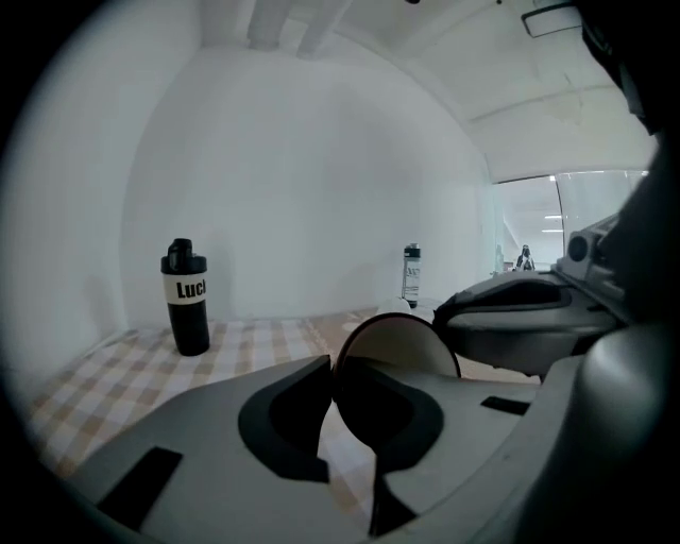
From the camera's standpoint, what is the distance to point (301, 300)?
1.596 ft

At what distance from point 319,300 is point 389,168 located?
626 millimetres

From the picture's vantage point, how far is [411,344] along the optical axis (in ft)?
0.359

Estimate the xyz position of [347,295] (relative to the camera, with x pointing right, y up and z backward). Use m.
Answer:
(0.027, -0.090, -0.566)

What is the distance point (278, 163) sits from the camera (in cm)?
41.5

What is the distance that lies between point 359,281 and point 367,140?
22.98 inches

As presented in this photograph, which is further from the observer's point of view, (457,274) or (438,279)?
(457,274)

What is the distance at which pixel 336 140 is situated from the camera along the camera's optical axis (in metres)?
0.493

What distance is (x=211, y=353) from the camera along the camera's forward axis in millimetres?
241

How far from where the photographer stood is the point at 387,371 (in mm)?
74

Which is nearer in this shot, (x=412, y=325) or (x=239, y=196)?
(x=412, y=325)

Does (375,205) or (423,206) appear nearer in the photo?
(375,205)

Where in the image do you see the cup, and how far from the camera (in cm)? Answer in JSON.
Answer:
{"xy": [398, 342], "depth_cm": 11.1}

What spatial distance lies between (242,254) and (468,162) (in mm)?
1886

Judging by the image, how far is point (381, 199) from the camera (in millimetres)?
608

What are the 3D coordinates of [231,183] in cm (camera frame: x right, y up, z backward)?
(-30.4, 24.4, -36.1)

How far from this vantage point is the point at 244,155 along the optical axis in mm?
366

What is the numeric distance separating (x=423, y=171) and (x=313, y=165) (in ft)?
2.082
